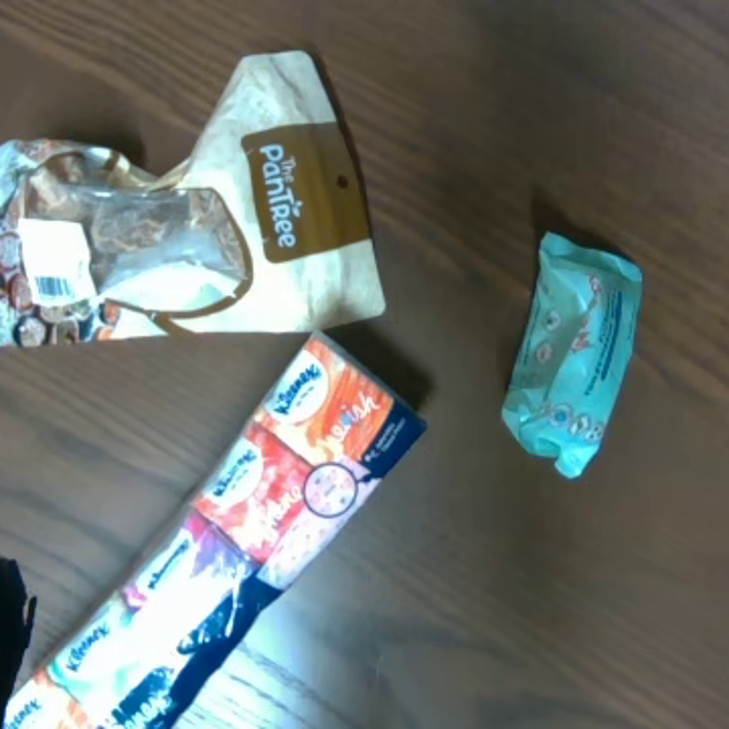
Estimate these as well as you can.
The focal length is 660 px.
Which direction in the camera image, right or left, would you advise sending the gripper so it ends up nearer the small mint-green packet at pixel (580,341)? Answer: right
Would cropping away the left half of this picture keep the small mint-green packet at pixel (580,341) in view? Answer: yes
